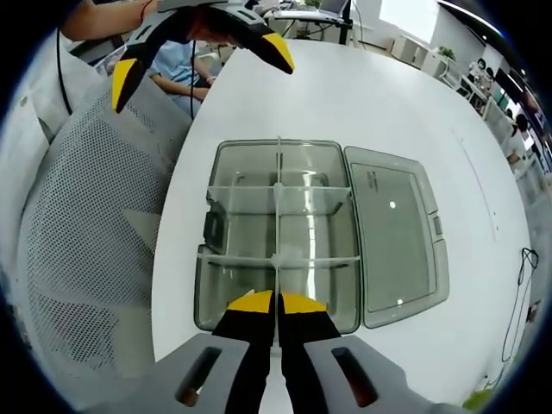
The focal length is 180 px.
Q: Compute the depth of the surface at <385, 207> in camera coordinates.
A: 15.2 centimetres
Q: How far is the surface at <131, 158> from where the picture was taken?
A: 16.7 centimetres
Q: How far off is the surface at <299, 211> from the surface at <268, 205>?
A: 3.1 centimetres
